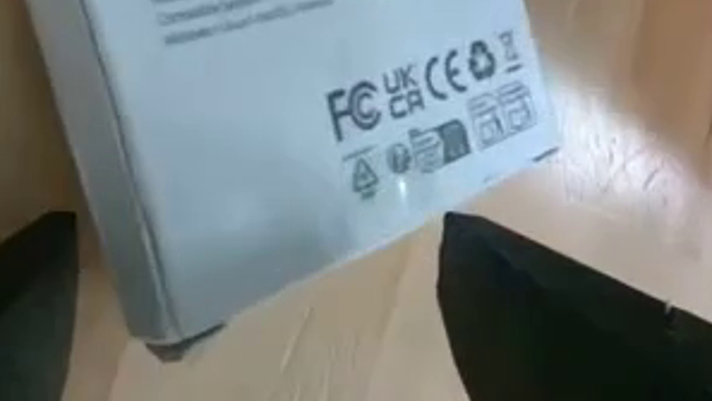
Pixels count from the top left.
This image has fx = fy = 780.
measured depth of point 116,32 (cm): 9.4
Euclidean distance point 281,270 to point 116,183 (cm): 2.7
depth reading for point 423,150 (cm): 13.0
